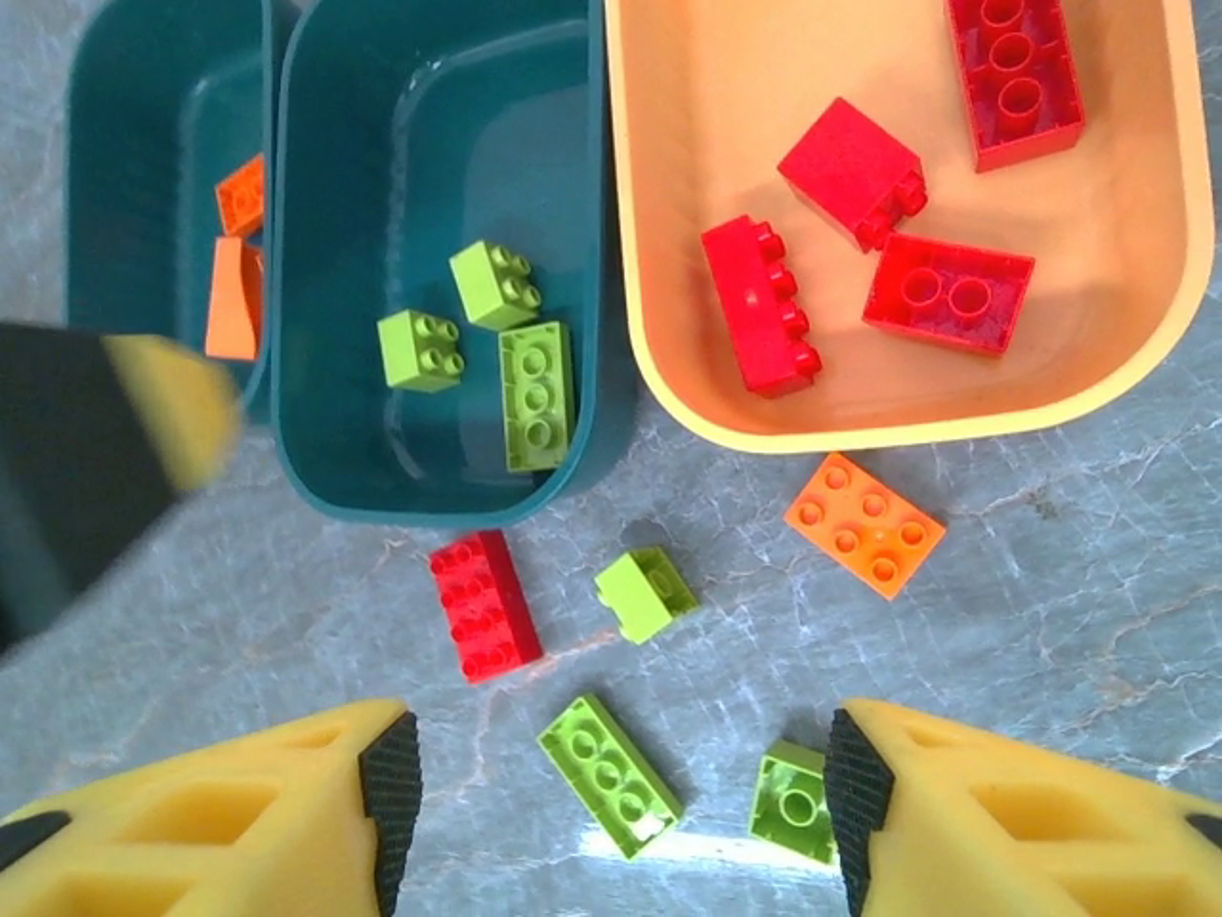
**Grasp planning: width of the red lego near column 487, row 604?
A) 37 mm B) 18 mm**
A

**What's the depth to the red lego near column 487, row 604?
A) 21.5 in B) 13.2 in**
B

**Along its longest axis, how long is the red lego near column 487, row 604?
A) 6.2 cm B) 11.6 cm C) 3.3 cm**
A

